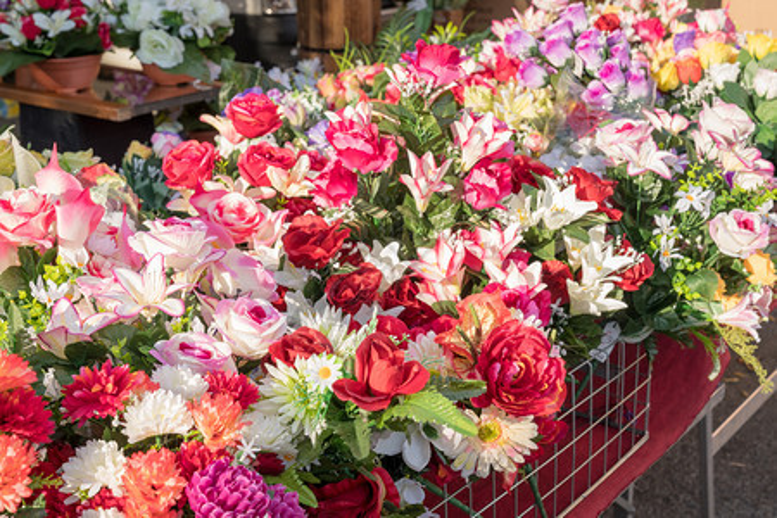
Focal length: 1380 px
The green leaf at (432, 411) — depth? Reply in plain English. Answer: The distance between the lens and the green leaf at (432, 411) is 1.372 meters.
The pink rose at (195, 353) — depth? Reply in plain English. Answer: The distance between the lens and the pink rose at (195, 353) is 1.424 meters.
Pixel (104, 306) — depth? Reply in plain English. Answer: The distance between the lens and pixel (104, 306) is 1.495 meters.
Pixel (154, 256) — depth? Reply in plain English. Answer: The distance between the lens and pixel (154, 256) is 1.460 meters.
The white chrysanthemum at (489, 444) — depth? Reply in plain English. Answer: The distance between the lens and the white chrysanthemum at (489, 444) is 1.520 meters.
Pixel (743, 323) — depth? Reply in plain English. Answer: The distance between the lens and pixel (743, 323) is 1.999 meters.
